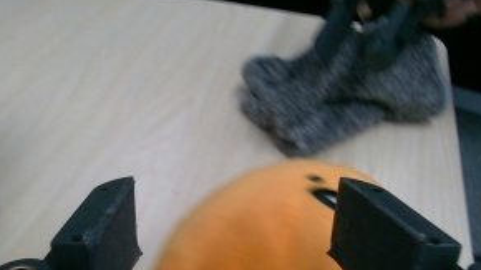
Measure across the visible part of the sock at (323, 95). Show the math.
Actual size: about 16.8 cm
Edge pixels: (246, 114), (439, 68)
Size in pixels = sqrt((439 - 246)^2 + (114 - 68)^2) = 198 px
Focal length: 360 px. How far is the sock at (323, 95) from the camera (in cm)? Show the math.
Distance = focal length * actual size / size in pixels = 360 * 16.8 / 198 = 30.5 cm
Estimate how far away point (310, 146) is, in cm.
27.8
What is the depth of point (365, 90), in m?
0.29
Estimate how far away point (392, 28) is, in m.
0.21
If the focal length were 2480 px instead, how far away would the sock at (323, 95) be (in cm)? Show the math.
Distance = focal length * actual size / size in pixels = 2480 * 16.8 / 198 = 210.4 cm
